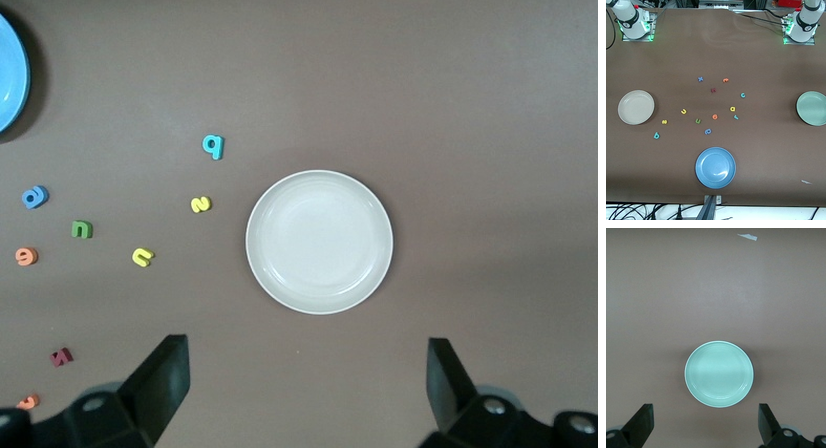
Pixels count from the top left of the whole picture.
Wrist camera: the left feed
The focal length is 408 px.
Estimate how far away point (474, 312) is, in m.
0.58
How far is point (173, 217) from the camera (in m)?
0.58
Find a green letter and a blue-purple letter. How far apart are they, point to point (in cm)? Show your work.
Green letter: pixel (82, 228), depth ≈ 57.7 cm
Blue-purple letter: pixel (34, 195), depth ≈ 57.4 cm
Difference in the image plane ≈ 8.1 cm
Depth difference = 57.7 - 57.4 = 0.3 cm
Straight-line distance = sqrt(difference in the image plane^2 + depth difference^2) = sqrt(8.1^2 + 0.3^2) = 8.1 cm
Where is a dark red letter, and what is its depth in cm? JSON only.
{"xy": [60, 356], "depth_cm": 60.3}
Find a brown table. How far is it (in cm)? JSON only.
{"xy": [503, 73], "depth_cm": 53.7}
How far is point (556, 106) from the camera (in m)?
0.54
